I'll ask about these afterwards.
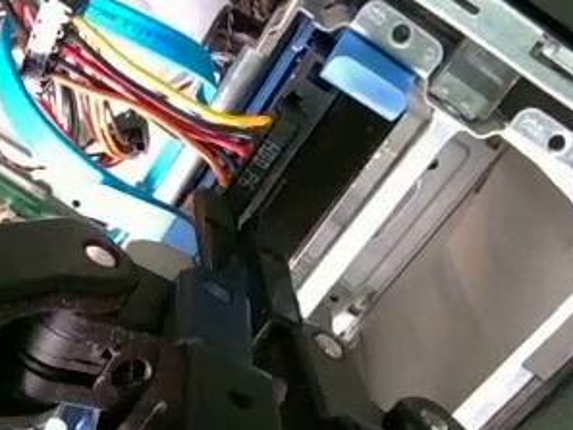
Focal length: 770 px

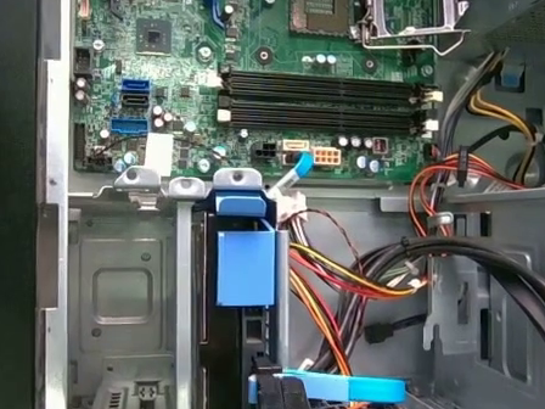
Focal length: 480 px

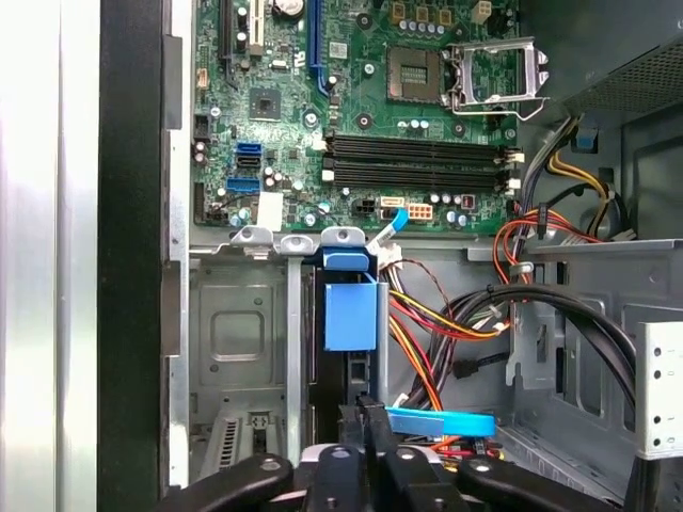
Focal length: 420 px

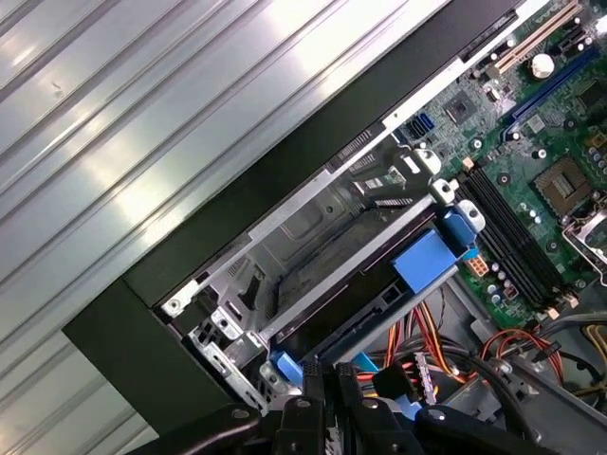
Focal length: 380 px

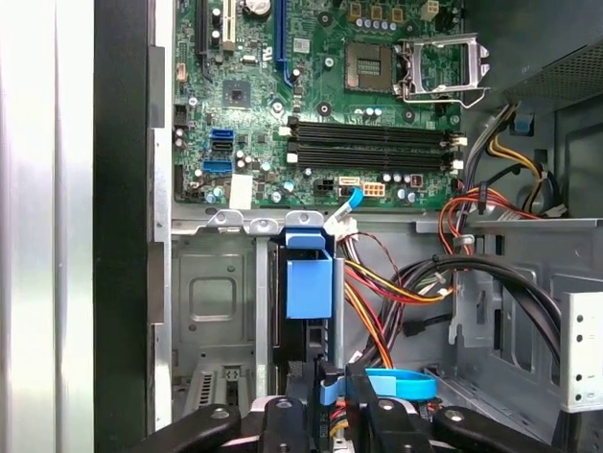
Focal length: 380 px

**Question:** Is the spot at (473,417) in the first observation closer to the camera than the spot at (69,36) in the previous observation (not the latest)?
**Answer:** Yes

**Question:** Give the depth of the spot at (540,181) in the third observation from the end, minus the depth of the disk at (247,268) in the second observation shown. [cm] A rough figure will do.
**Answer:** 18 centimetres

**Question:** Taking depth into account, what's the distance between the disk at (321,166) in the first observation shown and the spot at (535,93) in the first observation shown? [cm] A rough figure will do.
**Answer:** Approx. 4 centimetres

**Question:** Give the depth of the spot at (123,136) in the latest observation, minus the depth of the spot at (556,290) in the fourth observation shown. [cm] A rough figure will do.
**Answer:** -18 centimetres

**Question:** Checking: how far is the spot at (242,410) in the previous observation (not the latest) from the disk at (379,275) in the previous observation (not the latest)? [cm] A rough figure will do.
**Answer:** Approx. 10 centimetres

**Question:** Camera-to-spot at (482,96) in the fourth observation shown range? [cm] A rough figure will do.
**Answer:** Approx. 31 centimetres

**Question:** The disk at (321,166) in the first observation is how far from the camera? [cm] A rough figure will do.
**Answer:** Approx. 16 centimetres

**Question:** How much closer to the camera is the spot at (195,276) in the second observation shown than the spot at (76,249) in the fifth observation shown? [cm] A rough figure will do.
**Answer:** 13 centimetres

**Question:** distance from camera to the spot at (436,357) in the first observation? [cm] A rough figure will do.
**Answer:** Approx. 25 centimetres

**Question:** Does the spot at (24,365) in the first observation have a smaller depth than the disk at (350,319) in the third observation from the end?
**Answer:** Yes

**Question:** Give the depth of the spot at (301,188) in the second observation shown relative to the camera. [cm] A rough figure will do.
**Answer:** Approx. 33 centimetres

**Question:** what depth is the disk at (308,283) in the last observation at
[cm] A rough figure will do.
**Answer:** Approx. 17 centimetres

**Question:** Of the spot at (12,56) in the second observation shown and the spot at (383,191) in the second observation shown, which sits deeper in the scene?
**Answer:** The spot at (383,191) in the second observation shown

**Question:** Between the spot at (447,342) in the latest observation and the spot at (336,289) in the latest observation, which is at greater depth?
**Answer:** The spot at (447,342) in the latest observation

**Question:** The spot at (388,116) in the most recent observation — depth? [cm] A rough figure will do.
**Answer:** Approx. 32 centimetres

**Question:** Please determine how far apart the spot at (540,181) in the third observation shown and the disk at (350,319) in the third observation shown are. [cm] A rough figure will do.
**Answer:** Approx. 26 centimetres

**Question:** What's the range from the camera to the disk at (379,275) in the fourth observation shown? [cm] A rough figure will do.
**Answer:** Approx. 18 centimetres

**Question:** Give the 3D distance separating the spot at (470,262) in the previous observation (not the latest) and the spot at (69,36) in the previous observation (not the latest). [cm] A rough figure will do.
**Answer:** Approx. 39 centimetres

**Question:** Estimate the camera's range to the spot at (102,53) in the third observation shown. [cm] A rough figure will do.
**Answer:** Approx. 13 centimetres

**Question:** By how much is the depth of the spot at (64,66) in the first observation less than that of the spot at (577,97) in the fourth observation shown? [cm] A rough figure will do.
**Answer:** 17 centimetres

